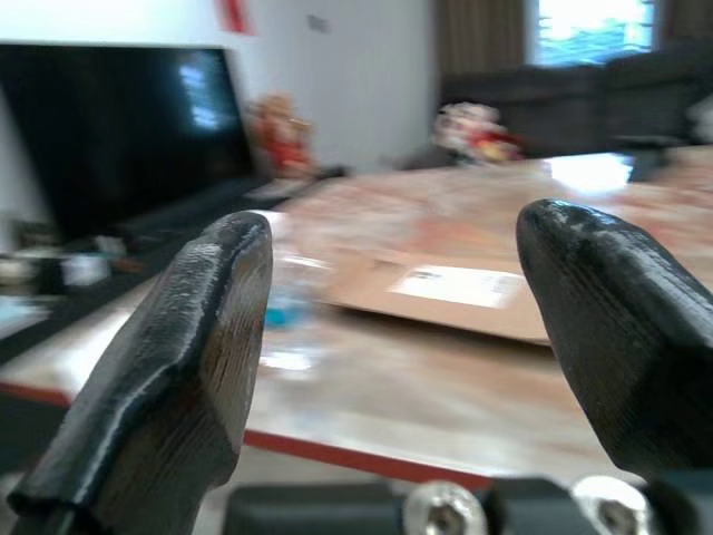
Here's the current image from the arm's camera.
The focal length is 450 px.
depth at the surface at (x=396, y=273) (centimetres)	53.2
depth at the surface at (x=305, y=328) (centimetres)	39.4
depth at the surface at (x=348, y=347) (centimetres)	41.9
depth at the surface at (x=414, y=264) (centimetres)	55.0
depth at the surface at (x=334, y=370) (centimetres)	38.7
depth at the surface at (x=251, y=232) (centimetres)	8.2
